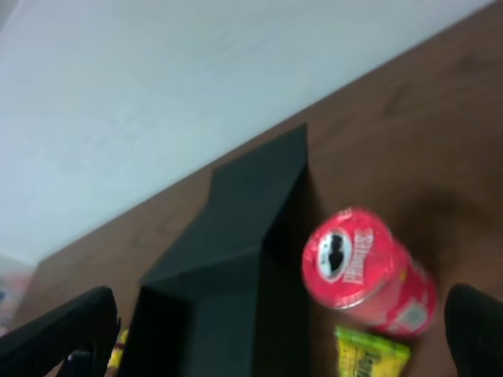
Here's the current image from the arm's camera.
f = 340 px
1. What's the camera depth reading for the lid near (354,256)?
approx. 9.0 inches
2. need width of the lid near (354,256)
approx. 2.7 inches
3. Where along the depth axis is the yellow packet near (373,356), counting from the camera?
approx. 10.0 inches
